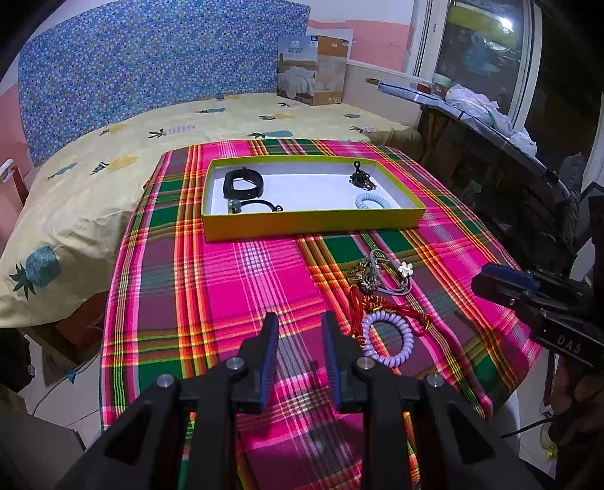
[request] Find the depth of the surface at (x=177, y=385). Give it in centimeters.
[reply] Somewhere near 6.5 centimeters.
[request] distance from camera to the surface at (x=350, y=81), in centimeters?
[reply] The depth is 124.0 centimeters.
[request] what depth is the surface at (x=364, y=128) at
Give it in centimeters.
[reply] 95.1 centimeters, roughly.
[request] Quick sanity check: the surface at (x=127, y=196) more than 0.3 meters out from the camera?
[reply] yes
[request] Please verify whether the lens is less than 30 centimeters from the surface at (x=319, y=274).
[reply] yes
